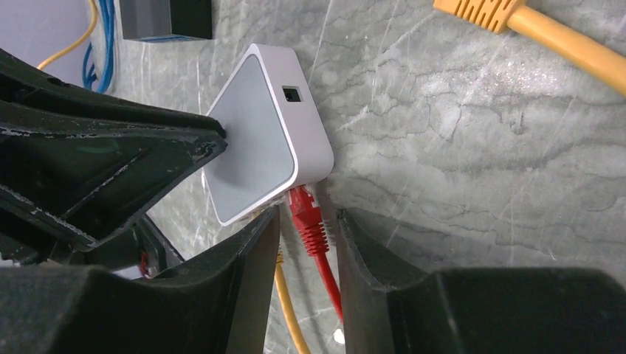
[request] Left/right offset of the yellow plug at (544, 31) with respect to the end effector? (in metres) Answer in JSON. Count right as positive.
[reply] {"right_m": 0.063}
[request] How big is the sideways gap from the hand to the white TP-Link box at (277, 158), and which way? (in metres) Answer in JSON. Count right as positive.
[reply] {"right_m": -0.013}
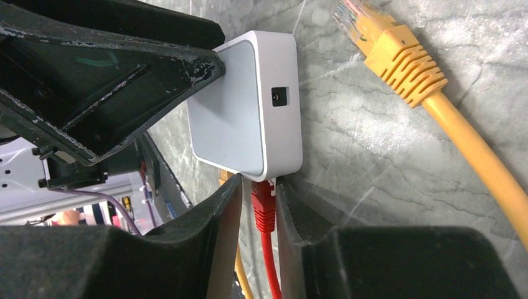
[request] Left/right offset of the small white box at (245, 119) with respect to the end effector? (in metres) Answer in JSON. Positive means right.
[reply] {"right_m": -0.006}
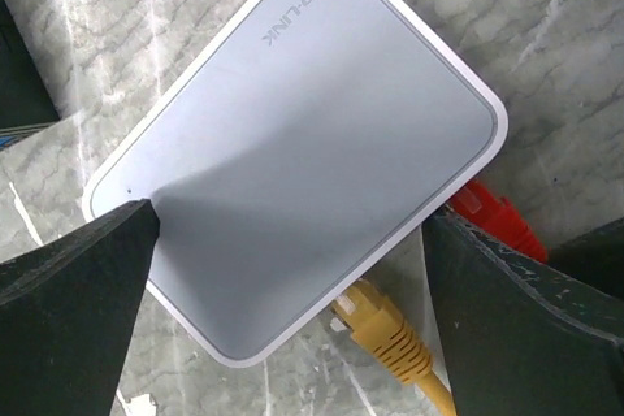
[request] Left/right offset of the yellow plug at (385, 334) with respect to the end effector? (in metres) Answer in JSON. Count right as positive.
[reply] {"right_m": 0.027}
